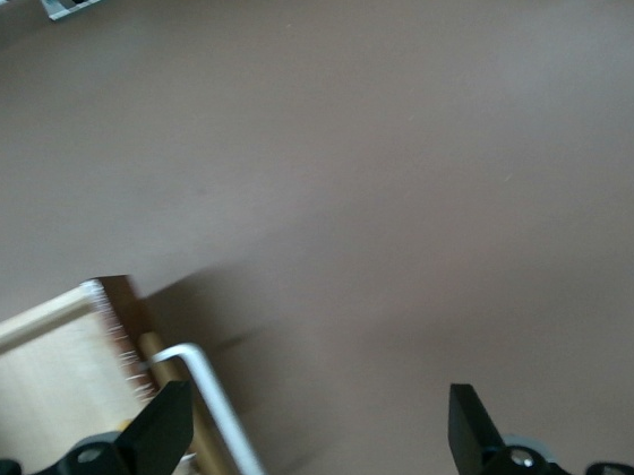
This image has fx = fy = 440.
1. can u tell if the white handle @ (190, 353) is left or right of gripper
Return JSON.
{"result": "left"}
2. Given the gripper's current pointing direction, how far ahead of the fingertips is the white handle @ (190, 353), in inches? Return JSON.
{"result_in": 8.6}
